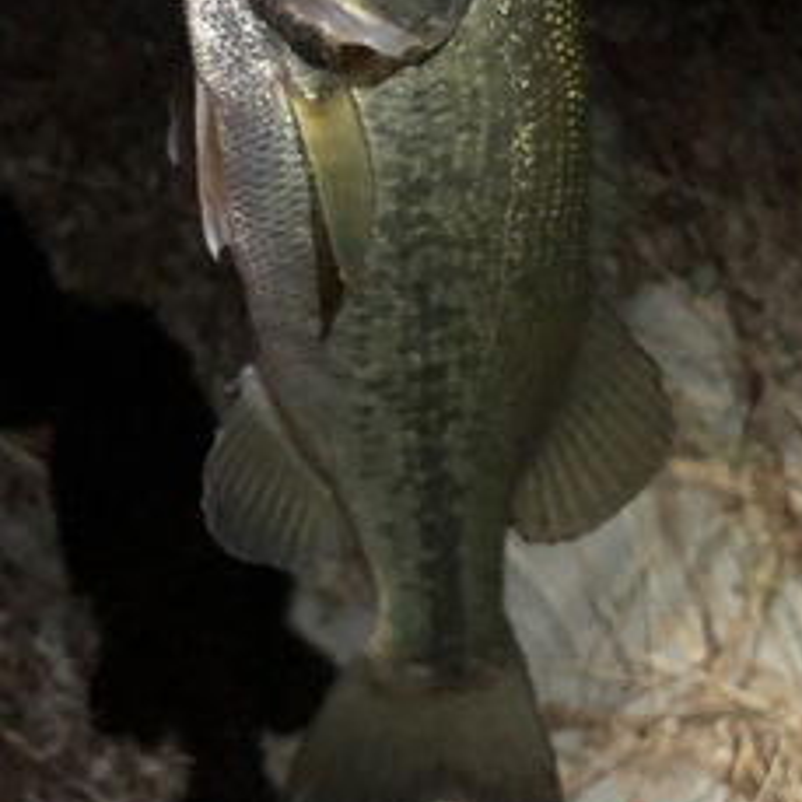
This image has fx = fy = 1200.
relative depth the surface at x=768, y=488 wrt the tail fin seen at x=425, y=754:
91 mm
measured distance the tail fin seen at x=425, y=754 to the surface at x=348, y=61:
128 mm
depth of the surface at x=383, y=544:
199 mm
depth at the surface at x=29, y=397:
274 mm
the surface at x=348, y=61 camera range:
160 mm
